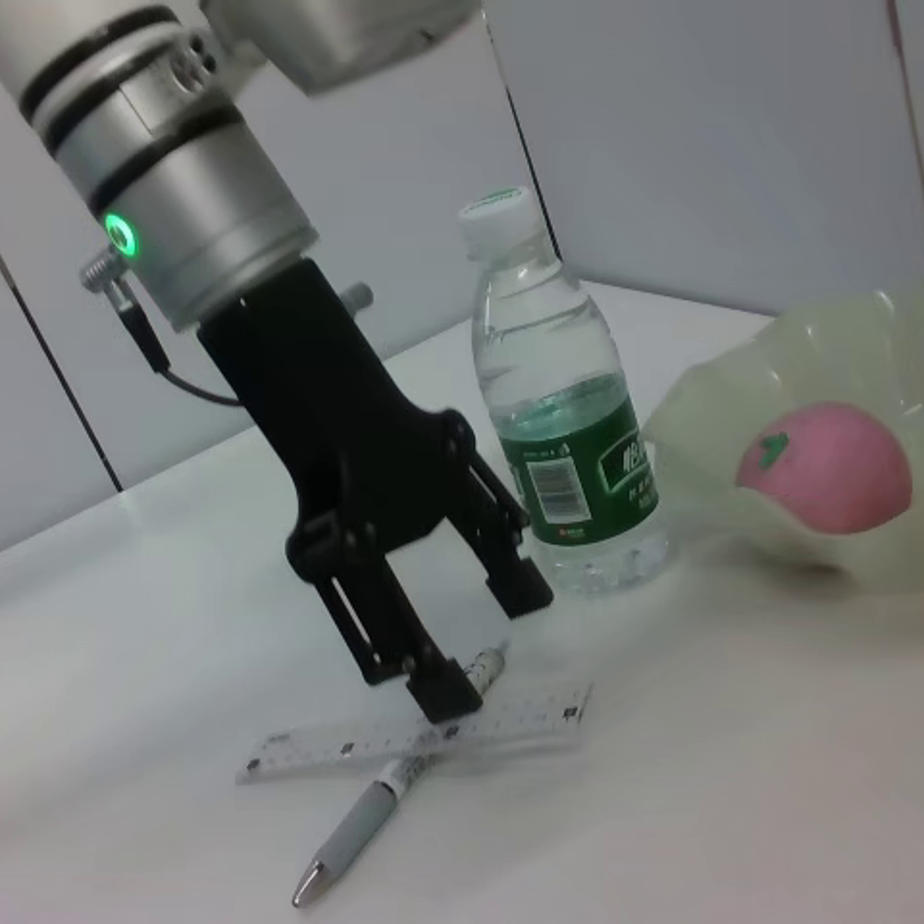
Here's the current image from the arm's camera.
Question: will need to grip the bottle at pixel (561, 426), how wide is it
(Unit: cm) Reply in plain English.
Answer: The physical width of the bottle at pixel (561, 426) comes out to 5.8 centimetres.

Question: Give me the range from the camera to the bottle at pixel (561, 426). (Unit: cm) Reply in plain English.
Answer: Along the camera's viewing axis, the bottle at pixel (561, 426) is 48.3 centimetres out.

